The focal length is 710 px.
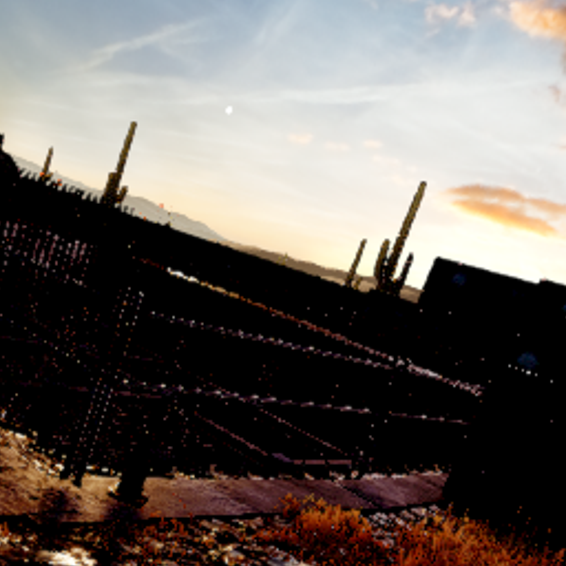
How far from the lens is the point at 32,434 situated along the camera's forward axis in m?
5.29

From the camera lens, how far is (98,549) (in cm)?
384

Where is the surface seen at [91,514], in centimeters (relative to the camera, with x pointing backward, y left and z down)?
(-421, 121, 147)

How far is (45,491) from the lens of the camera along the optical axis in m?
4.26

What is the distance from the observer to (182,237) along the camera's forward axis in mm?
41235

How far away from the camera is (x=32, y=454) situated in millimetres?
4937

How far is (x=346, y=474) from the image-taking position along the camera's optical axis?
7.93 meters

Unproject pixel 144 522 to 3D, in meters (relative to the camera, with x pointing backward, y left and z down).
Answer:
(-4.46, 0.92, 1.61)

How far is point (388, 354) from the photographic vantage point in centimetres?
3273

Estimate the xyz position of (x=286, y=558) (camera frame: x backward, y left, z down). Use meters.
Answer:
(-4.67, -0.02, 1.89)

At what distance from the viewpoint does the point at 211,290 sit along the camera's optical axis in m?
36.0

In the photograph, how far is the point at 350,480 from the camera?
297 inches
